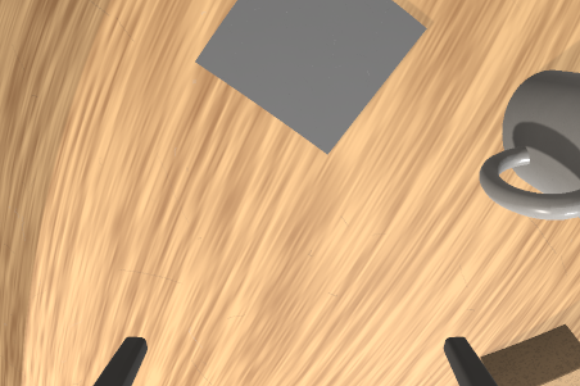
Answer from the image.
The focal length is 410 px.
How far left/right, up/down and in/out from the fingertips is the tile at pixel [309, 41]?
0.3 inches to the right / 3.2 inches up / 5.4 inches forward

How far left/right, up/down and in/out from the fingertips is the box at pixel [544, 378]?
6.6 inches to the right / 4.5 inches down / 3.7 inches forward

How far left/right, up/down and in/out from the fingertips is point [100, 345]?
5.9 inches to the left / 4.9 inches down / 5.8 inches forward

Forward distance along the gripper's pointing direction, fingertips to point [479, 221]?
5.4 inches

